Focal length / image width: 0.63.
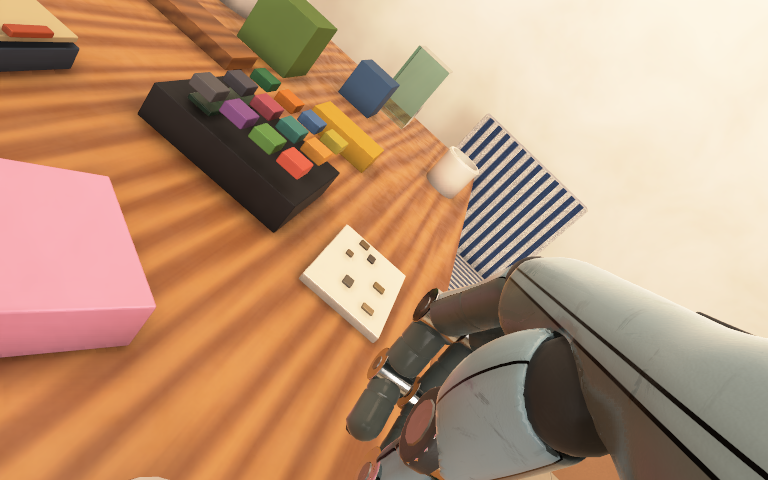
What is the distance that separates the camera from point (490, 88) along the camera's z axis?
1788mm

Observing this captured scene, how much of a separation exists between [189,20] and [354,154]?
14.39 inches

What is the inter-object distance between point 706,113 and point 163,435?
1.894 m

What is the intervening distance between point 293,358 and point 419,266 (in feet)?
1.270

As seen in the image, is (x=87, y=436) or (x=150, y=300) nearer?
(x=87, y=436)

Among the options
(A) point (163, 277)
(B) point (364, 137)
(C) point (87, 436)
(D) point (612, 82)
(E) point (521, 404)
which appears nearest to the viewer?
(E) point (521, 404)

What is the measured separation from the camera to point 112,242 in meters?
0.376

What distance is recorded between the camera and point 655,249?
1.858 metres

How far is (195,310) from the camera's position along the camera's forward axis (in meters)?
0.451

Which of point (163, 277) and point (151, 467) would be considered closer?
point (151, 467)

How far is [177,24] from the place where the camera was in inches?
33.90

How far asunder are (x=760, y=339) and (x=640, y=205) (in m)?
1.959

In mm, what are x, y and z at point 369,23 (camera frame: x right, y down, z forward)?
(-53, -790, 1802)

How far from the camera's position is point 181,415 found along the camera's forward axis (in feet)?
1.220

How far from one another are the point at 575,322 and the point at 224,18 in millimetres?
1144

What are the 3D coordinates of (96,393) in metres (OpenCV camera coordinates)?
(-0.199, 0.106, 0.342)

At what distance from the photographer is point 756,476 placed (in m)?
0.054

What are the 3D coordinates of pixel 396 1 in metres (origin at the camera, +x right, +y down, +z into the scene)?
(0.044, -0.848, 1.756)

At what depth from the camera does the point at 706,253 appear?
182.2 centimetres

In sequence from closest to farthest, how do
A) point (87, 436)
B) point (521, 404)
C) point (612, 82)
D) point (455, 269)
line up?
point (521, 404)
point (87, 436)
point (455, 269)
point (612, 82)

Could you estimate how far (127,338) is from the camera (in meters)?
0.374

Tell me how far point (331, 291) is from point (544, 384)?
504mm
